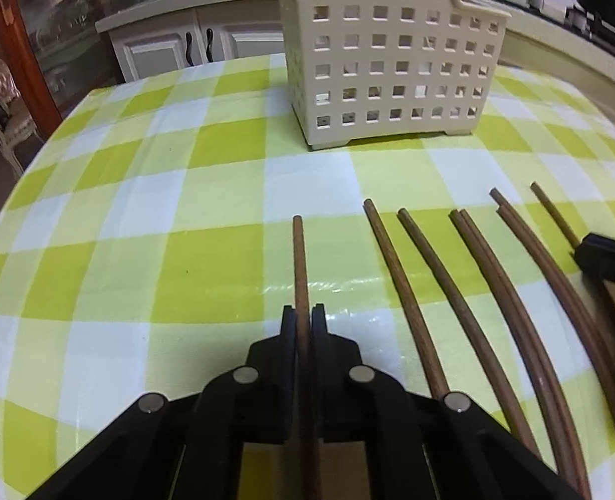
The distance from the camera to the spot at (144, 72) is 713 millimeters.
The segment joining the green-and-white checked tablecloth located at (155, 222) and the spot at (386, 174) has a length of 147 millimeters.
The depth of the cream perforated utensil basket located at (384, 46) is 146 millimeters.
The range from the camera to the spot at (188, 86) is 291 millimeters.
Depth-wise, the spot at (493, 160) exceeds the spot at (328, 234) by 34 millimeters.
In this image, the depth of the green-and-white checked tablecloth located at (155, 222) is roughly 173 millimeters.
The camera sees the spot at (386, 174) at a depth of 186 millimeters.
